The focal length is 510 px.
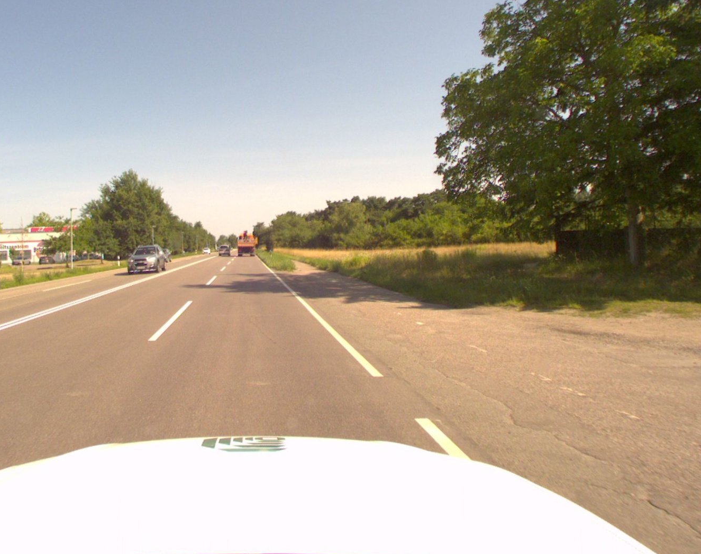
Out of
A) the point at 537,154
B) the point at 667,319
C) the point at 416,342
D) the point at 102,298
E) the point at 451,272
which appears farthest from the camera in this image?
the point at 451,272

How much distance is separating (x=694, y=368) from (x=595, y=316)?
13.7 feet

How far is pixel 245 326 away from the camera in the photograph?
951 centimetres

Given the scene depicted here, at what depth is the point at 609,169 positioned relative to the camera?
51.2 feet

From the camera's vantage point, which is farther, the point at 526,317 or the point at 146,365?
the point at 526,317

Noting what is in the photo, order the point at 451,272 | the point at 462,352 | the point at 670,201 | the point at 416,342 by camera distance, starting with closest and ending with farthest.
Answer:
1. the point at 462,352
2. the point at 416,342
3. the point at 670,201
4. the point at 451,272

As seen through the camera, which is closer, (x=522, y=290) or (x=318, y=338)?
(x=318, y=338)

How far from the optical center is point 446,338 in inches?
364

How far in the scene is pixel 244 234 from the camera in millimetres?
73715

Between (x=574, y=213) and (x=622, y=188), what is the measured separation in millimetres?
7740

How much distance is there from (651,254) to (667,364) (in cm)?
1336

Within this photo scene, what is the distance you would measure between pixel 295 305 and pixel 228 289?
575cm

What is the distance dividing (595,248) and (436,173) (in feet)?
21.7

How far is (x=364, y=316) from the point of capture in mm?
11634

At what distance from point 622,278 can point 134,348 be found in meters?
15.0

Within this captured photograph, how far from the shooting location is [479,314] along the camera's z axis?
1271 centimetres

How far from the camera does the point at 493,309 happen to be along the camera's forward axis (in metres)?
13.4

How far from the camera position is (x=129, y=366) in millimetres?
6200

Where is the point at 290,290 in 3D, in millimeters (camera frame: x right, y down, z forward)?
(-2181, 439, 17543)

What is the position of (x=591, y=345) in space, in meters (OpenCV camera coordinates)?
(3.57, 1.02, 9.17)

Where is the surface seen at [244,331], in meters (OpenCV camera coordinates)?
(-1.95, 0.96, 9.00)

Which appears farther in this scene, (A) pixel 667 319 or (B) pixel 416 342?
(A) pixel 667 319

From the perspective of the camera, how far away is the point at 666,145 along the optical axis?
1545 centimetres
